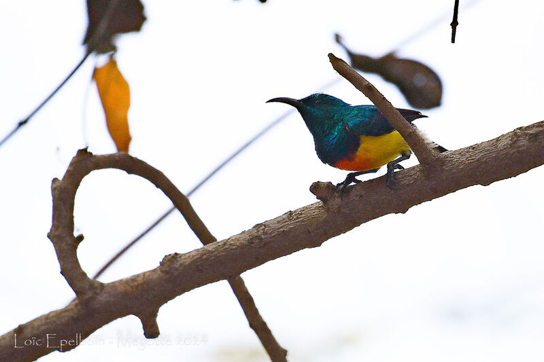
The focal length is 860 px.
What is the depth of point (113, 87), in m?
0.458
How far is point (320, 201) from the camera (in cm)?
42.8
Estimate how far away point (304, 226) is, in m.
0.422
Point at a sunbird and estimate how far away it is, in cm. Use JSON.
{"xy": [353, 136], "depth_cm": 44.5}
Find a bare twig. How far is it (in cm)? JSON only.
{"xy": [389, 114], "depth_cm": 38.7}
